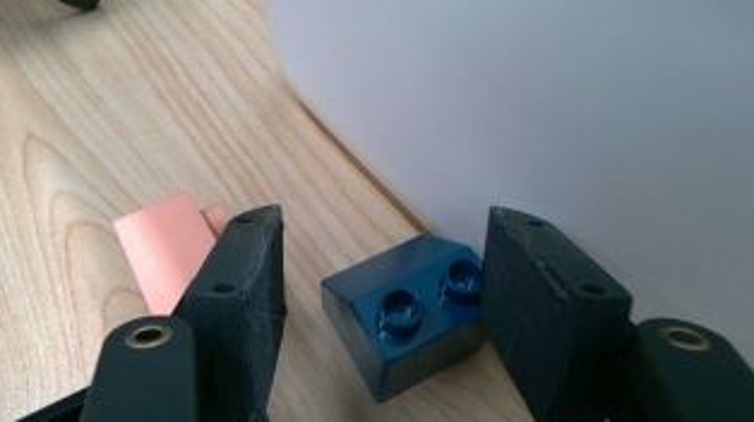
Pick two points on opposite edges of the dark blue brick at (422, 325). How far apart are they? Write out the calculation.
Actual size ≈ 3.3 cm
Edge pixels: (385, 251), (443, 367)
Apparent size = √((443 - 385)² + (367 - 251)²) = 130 px
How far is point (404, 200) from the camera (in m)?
0.150
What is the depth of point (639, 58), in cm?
7.4
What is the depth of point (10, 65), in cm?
20.4
